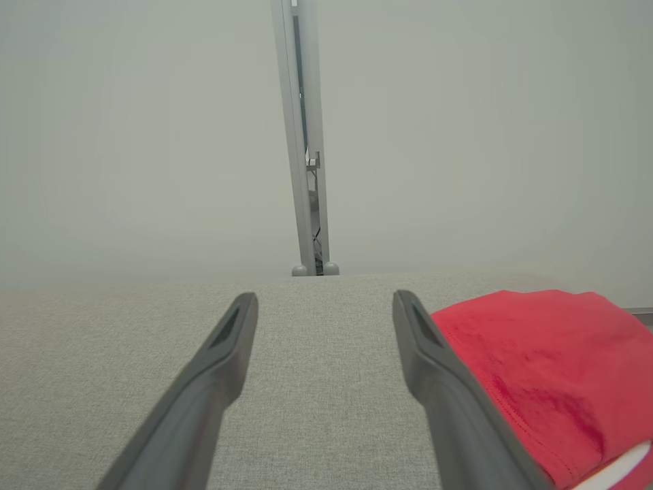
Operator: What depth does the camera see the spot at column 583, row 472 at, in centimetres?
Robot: 19.2 centimetres.
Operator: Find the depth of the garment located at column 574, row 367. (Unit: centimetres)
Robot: 24.6 centimetres.
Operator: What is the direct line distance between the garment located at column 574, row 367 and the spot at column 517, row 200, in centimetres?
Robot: 59.8 centimetres.
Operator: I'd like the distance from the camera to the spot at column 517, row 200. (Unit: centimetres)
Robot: 76.0 centimetres.
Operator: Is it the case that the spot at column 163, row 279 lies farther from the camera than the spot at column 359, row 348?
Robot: Yep.
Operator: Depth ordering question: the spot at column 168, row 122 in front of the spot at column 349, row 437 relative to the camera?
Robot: Nope.
